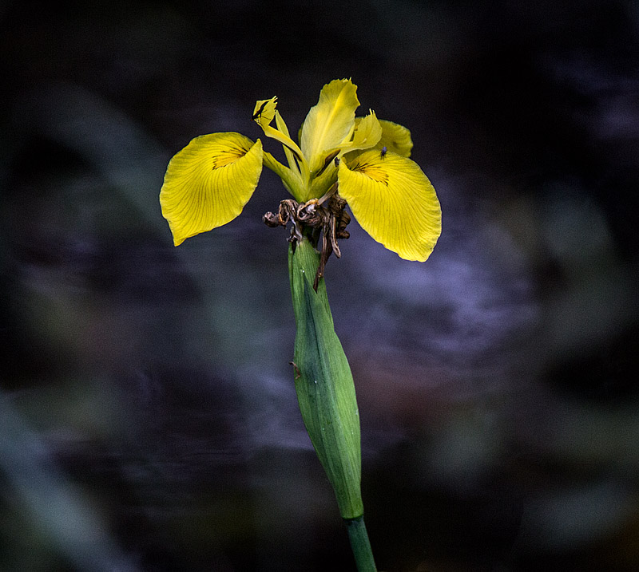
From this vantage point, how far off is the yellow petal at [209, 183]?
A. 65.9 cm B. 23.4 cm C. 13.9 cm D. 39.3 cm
B. 23.4 cm
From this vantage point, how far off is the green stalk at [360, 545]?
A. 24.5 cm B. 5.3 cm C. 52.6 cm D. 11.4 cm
A. 24.5 cm
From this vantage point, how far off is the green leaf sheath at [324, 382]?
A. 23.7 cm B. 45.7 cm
A. 23.7 cm
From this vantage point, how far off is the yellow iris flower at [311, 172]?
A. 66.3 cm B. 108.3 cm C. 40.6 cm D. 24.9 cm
D. 24.9 cm
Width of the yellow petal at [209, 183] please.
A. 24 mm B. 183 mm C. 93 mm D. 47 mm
A. 24 mm
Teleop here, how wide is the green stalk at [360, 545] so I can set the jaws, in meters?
0.006 m
